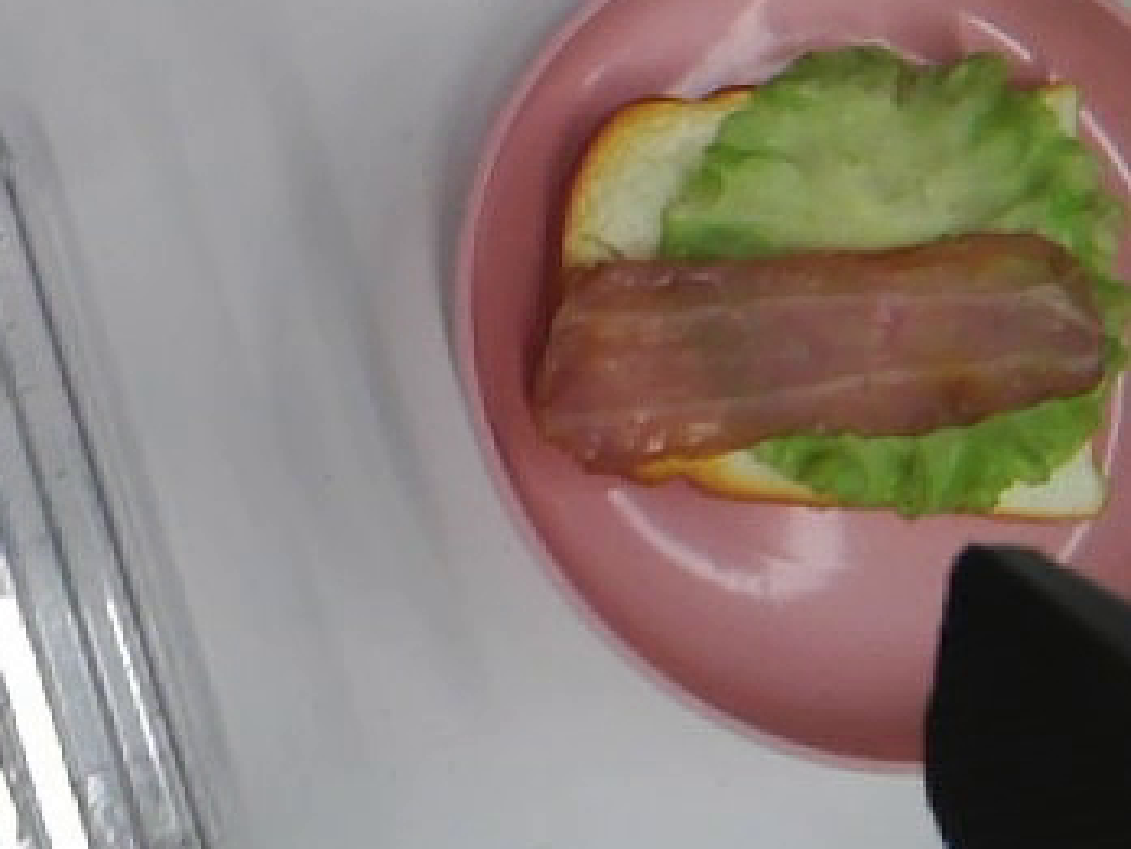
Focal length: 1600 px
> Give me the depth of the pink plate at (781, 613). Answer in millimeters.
399
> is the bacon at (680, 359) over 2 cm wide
Yes.
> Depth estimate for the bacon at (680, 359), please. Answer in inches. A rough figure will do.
15
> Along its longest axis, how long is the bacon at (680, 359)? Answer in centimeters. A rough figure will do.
13
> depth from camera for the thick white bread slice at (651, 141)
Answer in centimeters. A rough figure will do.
39
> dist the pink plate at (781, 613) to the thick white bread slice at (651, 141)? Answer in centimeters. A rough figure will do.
12
